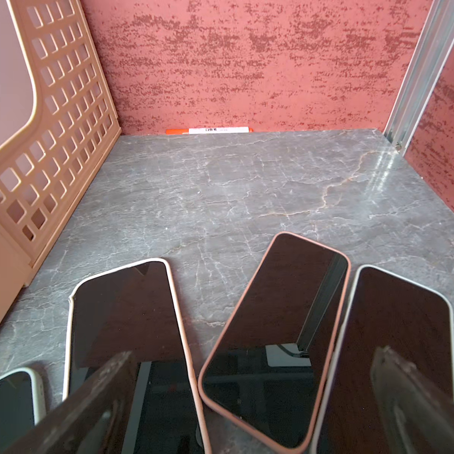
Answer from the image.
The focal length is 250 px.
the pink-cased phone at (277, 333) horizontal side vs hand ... right
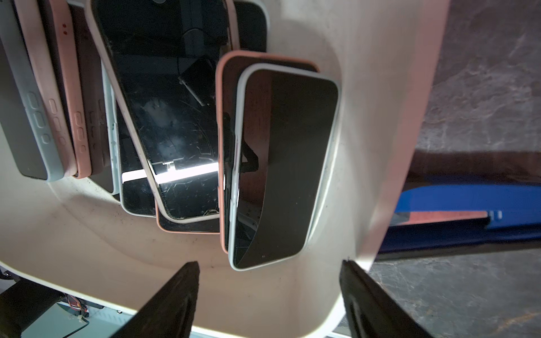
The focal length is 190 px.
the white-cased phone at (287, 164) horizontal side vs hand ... right
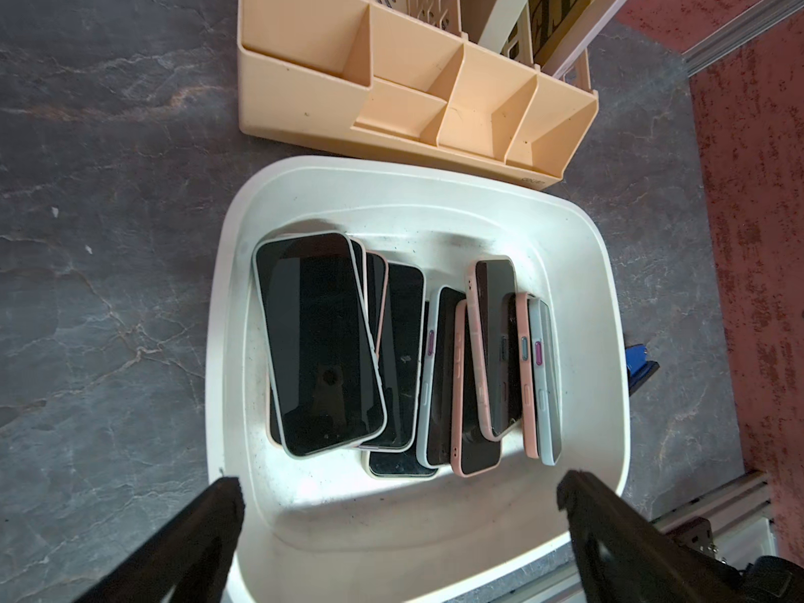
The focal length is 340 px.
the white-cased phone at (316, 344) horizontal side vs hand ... left
